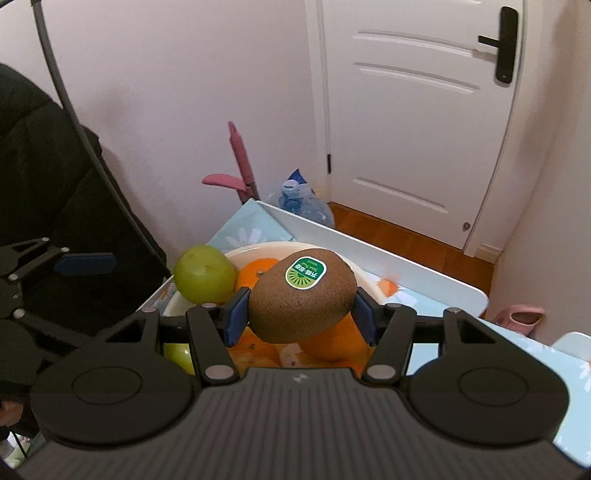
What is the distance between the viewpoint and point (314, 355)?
7.37 inches

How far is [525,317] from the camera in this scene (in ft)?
1.47

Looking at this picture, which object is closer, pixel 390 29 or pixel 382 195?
pixel 390 29

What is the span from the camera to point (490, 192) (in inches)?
36.51

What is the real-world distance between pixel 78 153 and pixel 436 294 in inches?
23.08

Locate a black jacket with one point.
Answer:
(40, 177)

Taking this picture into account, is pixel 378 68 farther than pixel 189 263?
Yes

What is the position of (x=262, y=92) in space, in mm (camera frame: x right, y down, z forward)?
(-127, -476, 888)

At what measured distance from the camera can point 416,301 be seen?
0.24 metres

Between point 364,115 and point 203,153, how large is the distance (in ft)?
2.24

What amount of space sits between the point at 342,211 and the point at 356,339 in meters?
1.32

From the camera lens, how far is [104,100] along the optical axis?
46.1cm

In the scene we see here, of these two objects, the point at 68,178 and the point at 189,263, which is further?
the point at 68,178

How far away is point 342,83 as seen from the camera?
1.03 m

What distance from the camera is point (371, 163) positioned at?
3.996ft

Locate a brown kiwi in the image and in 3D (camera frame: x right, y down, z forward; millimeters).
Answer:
(302, 299), at (2, 32, 118)

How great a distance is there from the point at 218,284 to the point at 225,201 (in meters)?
0.77

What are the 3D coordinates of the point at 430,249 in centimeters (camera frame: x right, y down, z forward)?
(64.5, 10.7, 123.7)

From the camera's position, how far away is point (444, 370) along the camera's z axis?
5.3cm
